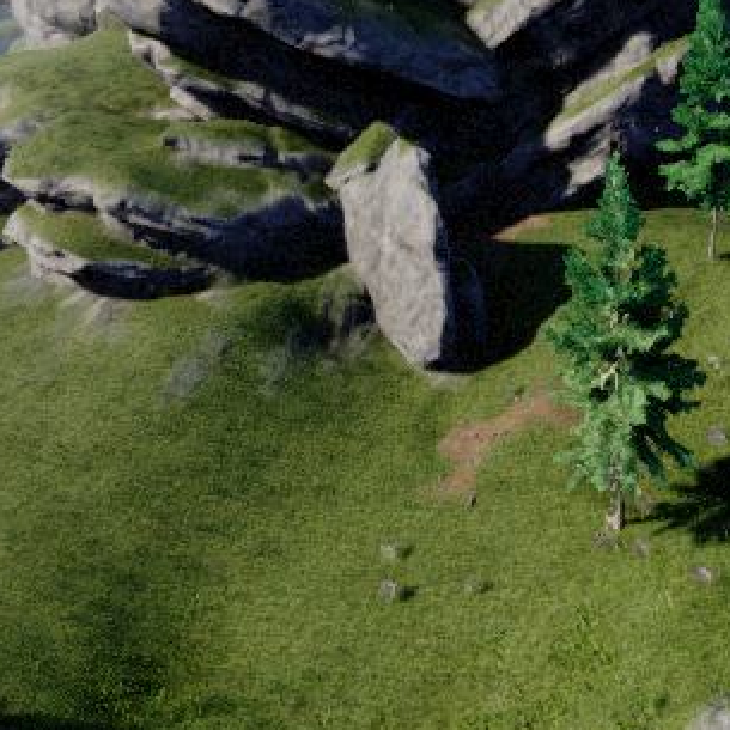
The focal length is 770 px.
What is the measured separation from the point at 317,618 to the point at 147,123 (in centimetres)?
2647

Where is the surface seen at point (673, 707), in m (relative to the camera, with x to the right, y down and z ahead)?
(6.12, 6.65, 15.15)

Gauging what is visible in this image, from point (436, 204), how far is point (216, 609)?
15958 mm

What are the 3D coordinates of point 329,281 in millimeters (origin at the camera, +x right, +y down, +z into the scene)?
(-1415, -3913, 35200)

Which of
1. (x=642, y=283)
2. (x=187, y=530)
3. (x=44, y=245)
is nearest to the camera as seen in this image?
(x=642, y=283)

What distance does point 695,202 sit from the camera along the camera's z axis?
33.7m

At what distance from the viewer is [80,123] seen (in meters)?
38.7

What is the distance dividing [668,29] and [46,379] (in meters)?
29.4

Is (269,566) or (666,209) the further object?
(666,209)

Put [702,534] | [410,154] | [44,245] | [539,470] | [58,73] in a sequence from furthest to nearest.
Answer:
1. [58,73]
2. [44,245]
3. [410,154]
4. [539,470]
5. [702,534]

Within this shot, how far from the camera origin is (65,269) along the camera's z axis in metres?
35.6

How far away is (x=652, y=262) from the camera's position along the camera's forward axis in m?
17.0

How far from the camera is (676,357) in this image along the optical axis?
62.8 feet

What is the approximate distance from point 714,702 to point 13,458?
24668 mm

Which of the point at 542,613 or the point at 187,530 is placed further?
the point at 187,530

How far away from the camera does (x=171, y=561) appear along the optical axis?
26.9 meters

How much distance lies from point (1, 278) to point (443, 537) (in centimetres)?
2622

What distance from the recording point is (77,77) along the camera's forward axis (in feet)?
147

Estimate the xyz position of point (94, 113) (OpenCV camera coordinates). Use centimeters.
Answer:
(-1298, -1261, 3966)

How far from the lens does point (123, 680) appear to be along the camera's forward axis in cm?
2335

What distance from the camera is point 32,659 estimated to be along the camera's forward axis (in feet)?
76.5

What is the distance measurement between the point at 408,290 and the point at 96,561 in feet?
46.5

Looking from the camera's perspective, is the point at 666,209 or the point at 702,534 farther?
the point at 666,209
